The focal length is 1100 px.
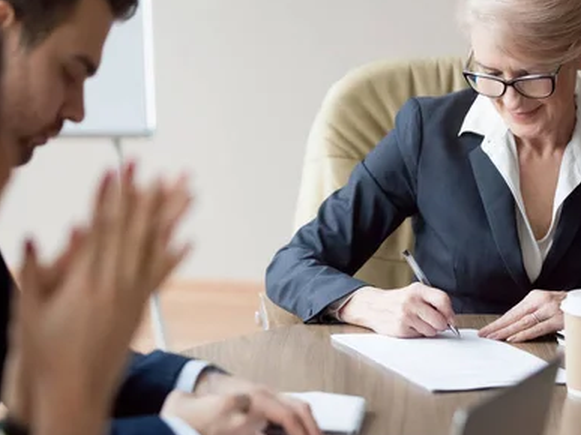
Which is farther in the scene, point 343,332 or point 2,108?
point 343,332

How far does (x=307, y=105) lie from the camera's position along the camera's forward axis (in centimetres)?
383

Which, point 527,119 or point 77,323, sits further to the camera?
point 527,119

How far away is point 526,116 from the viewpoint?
1.87 metres

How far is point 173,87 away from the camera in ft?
12.7

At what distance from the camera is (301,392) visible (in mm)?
1356

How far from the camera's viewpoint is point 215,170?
3.93 metres

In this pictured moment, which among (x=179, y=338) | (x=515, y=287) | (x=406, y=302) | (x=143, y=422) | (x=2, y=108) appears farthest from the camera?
(x=179, y=338)

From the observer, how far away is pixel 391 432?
1.22m

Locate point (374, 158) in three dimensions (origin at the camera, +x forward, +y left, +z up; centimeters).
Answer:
(203, -16, 11)

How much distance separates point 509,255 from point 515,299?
8 cm

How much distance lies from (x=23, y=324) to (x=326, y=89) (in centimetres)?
308

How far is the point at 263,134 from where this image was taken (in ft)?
12.7

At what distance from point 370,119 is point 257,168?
1.63 meters

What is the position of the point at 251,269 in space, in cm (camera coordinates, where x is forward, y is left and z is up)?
(399, 14, -19)

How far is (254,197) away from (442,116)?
1949 millimetres

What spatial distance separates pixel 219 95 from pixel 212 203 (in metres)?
0.39

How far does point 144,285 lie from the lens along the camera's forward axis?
0.82 meters

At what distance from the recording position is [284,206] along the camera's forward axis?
3920mm

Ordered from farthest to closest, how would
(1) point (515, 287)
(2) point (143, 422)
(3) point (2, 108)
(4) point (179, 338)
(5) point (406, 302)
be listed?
1. (4) point (179, 338)
2. (1) point (515, 287)
3. (5) point (406, 302)
4. (2) point (143, 422)
5. (3) point (2, 108)

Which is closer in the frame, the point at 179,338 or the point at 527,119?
the point at 527,119

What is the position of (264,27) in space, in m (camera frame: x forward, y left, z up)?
(3.81, 0.09, 0.65)

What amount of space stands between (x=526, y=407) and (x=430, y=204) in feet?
3.81
